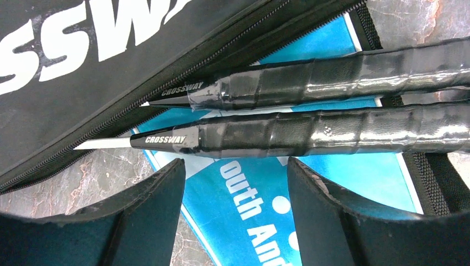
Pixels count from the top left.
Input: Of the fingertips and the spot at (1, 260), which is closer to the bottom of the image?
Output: The spot at (1, 260)
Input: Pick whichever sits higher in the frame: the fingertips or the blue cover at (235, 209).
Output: The fingertips
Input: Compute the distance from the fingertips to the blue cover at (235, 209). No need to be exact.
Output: About 3 cm
